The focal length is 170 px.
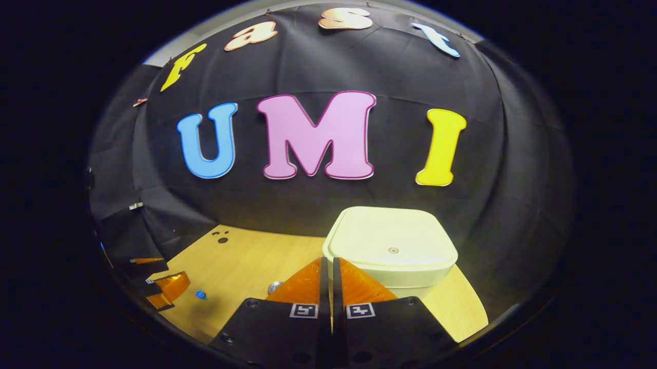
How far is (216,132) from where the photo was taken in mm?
440

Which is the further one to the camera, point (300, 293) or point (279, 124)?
point (279, 124)

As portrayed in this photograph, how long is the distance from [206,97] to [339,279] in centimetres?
69.2

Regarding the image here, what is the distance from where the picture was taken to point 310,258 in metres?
0.558

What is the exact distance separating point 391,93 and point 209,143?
63.1cm

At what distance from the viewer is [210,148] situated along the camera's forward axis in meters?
0.468

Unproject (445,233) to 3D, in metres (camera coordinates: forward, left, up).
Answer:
(0.225, -0.201, -0.087)

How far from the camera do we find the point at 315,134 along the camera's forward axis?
0.452 m

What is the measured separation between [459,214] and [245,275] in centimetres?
89.2

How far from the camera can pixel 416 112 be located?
0.399 meters

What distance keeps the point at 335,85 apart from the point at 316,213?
19.45 inches

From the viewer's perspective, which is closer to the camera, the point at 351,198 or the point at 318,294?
the point at 318,294

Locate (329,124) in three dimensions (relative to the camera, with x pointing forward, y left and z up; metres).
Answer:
(0.436, -0.002, 0.210)

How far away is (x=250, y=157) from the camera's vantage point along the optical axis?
1.635 ft

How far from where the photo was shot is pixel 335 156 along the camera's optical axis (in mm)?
482

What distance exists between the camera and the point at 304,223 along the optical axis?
632 millimetres

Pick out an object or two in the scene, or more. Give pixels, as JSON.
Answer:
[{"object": "small blue scrap", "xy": [200, 294]}]

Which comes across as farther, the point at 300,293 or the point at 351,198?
the point at 351,198
